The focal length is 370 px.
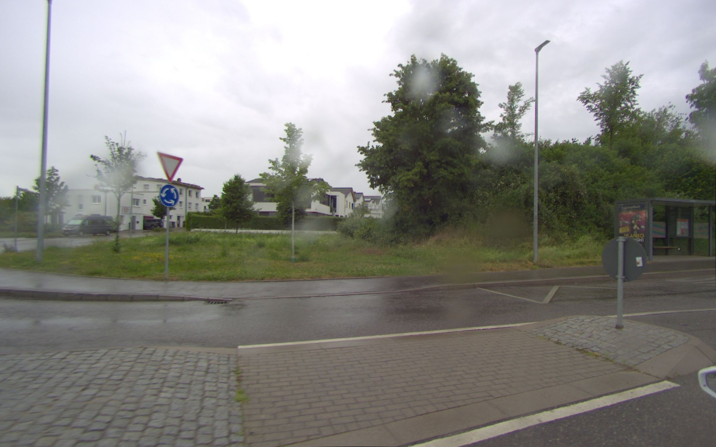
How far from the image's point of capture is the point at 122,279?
9.48 m

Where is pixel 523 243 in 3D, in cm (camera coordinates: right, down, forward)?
(745, 78, 1684)

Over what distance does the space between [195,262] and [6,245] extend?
10.6 meters

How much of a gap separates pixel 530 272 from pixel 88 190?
213 ft

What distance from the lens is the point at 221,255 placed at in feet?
48.7

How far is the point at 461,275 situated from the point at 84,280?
11.7 metres

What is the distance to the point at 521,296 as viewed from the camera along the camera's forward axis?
8.30 meters

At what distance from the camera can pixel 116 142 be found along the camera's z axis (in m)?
17.4

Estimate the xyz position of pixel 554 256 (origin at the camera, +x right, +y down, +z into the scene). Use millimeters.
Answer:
(7793, 1189, 14770)

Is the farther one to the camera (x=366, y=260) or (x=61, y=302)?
(x=366, y=260)

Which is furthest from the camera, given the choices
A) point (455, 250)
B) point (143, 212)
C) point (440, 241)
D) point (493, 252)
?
point (143, 212)

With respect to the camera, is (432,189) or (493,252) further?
(432,189)

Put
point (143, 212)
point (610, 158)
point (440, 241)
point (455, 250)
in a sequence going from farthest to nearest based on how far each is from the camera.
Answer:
point (143, 212) > point (610, 158) > point (440, 241) > point (455, 250)

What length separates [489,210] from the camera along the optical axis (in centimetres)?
1925

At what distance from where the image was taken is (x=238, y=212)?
34665mm

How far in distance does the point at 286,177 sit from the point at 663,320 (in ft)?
40.4

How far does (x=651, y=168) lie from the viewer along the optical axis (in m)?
21.5

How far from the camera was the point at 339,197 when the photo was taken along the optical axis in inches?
2478

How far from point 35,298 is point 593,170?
918 inches

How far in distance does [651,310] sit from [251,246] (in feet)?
55.5

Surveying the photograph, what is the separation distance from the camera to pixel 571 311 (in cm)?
672

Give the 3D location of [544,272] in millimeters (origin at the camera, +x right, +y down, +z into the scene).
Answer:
(6018, 1450, 12014)

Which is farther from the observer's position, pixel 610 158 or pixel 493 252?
pixel 610 158
